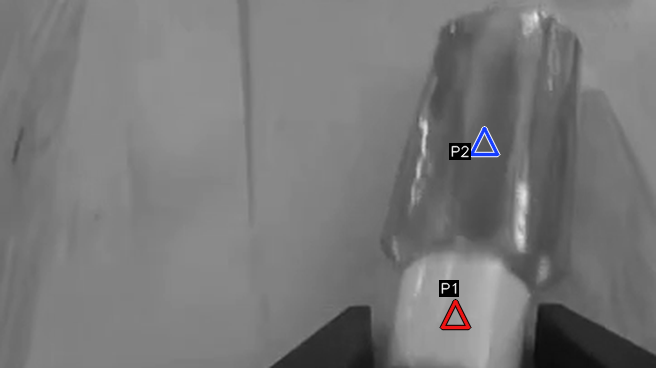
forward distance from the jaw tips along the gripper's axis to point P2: 12 millimetres
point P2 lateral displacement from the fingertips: right 5 millimetres
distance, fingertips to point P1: 19 millimetres
